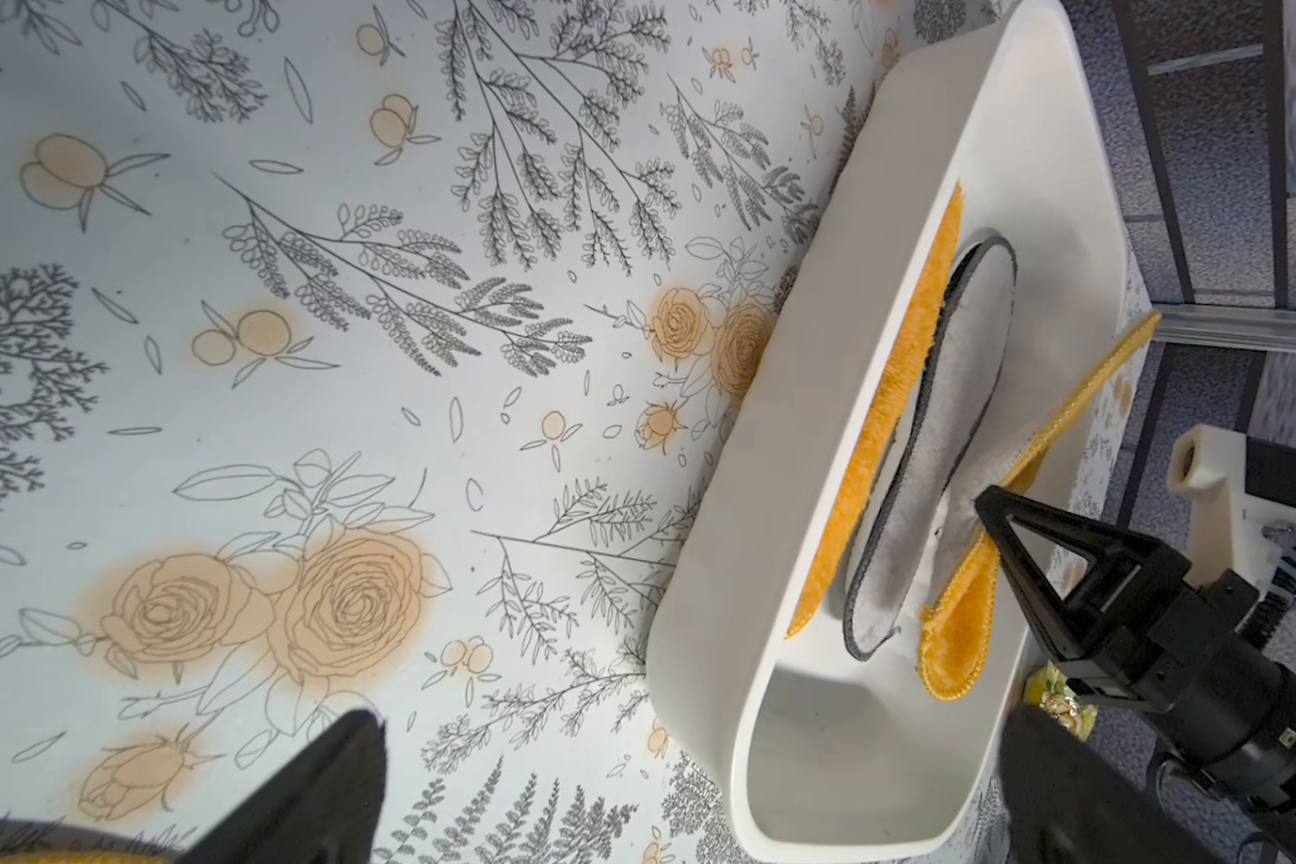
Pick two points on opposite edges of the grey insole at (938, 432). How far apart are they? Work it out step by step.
True size ≈ 25.3 cm
Edges: (863, 659), (1004, 238)
Size in the image = √((1004 − 863)² + (659 − 238)²) = 444 px
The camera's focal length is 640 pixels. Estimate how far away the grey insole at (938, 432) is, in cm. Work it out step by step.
Depth = focal length × true size / size in the image = 640 × 25.3 / 444 = 36.5 cm
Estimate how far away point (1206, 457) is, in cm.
31.2
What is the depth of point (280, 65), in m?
0.154
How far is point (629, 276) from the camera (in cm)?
23.3
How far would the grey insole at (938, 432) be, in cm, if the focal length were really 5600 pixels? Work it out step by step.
Depth = focal length × true size / size in the image = 5600 × 25.3 / 444 = 319.1 cm
